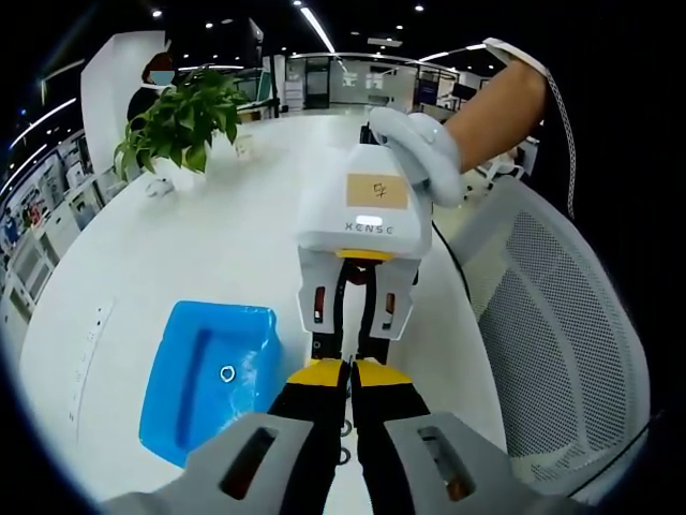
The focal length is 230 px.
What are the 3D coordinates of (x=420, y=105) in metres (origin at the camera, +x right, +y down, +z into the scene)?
(1.726, -3.616, 4.298)

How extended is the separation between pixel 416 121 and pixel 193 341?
0.287 meters

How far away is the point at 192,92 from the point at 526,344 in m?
0.821

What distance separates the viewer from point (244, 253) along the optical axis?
32.6cm

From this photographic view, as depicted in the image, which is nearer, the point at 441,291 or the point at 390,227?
the point at 390,227

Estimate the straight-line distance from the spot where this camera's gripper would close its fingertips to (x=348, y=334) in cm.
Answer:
12.7

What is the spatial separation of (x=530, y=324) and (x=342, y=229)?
0.282m

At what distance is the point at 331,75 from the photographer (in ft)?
14.778

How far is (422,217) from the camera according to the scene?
0.310 feet

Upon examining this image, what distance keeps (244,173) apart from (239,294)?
44.0 cm

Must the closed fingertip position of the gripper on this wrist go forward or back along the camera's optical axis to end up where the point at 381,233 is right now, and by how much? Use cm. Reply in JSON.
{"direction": "back", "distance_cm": 2.7}

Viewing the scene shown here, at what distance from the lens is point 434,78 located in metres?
4.124

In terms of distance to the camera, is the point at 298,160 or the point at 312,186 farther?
the point at 298,160

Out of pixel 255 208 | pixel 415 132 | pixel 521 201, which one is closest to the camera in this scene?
pixel 415 132

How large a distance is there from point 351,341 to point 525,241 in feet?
0.877

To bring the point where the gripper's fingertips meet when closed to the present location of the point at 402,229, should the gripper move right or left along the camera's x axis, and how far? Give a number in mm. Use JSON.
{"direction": "right", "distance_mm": 18}

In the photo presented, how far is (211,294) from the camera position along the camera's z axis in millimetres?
267

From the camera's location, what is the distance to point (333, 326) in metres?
0.156

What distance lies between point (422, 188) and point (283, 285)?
0.752 feet

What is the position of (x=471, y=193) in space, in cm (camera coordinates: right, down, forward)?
(138.5, -72.5, 221.1)

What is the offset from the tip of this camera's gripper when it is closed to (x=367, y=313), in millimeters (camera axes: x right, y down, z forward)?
(10, -18, 44)

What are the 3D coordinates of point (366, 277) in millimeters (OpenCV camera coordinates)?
(13, 14, 166)

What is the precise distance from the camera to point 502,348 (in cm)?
23.9

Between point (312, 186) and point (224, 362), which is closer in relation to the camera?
point (312, 186)

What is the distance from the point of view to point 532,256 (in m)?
0.230

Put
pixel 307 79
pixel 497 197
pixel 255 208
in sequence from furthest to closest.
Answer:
pixel 307 79, pixel 255 208, pixel 497 197

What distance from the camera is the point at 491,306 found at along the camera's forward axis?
0.937 feet
